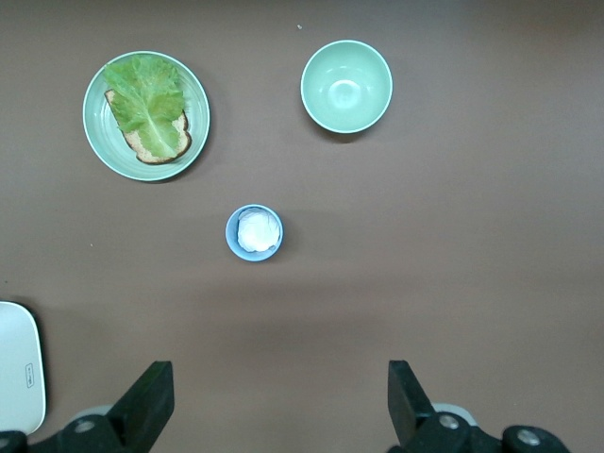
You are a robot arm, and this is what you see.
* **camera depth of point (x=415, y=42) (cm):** 58.1
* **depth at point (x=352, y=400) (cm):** 63.3
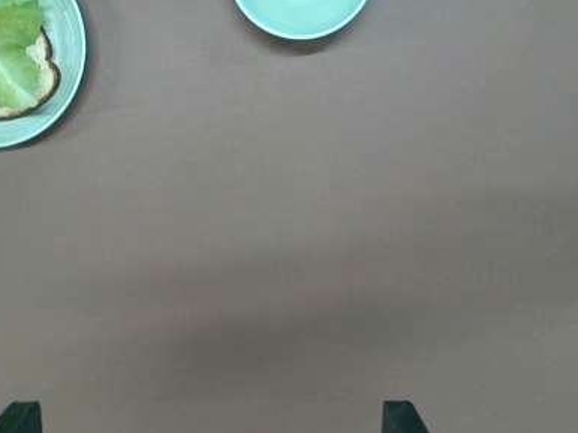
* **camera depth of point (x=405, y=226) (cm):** 60.2
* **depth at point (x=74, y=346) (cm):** 60.5
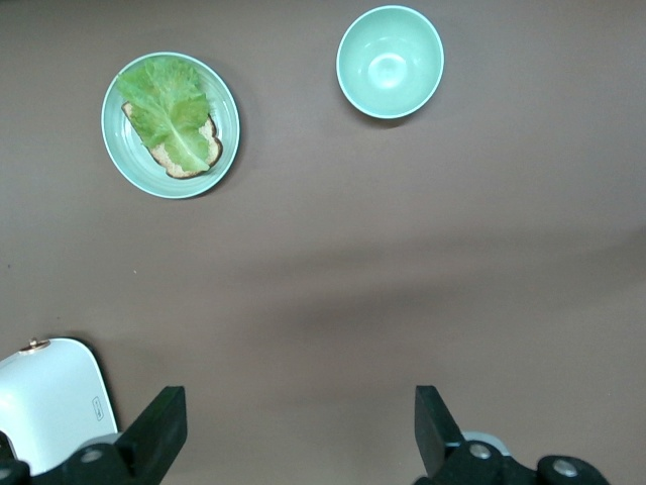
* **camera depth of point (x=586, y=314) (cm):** 59.2
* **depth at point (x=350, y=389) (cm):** 63.6
